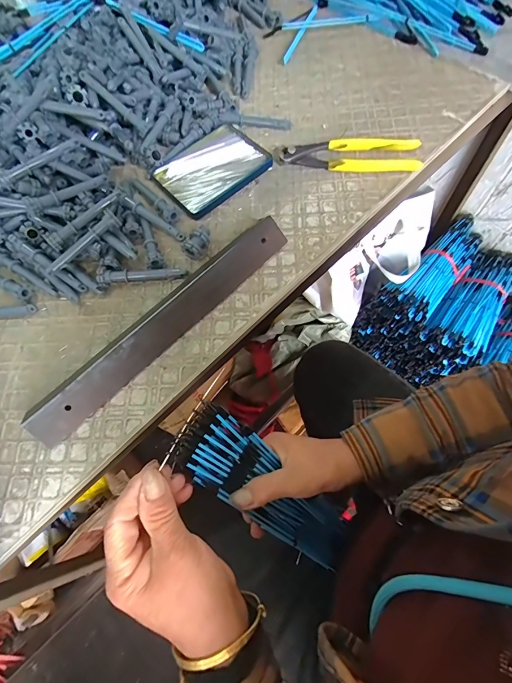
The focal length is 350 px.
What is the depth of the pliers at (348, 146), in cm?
43.2
